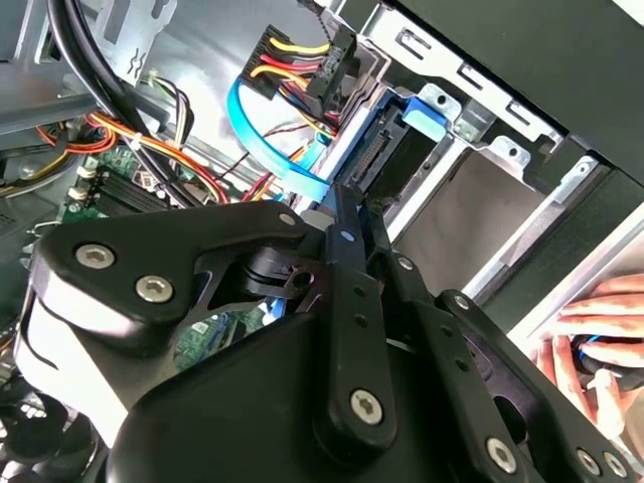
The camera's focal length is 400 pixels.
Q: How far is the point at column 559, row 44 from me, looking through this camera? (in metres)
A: 0.128 metres
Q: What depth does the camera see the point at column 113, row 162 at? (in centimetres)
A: 31.2 centimetres
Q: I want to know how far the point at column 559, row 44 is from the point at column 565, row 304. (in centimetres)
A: 31.2 centimetres
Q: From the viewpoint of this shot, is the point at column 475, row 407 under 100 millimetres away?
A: yes
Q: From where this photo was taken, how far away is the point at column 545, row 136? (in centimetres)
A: 14.5 centimetres
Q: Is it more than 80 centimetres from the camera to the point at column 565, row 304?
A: no
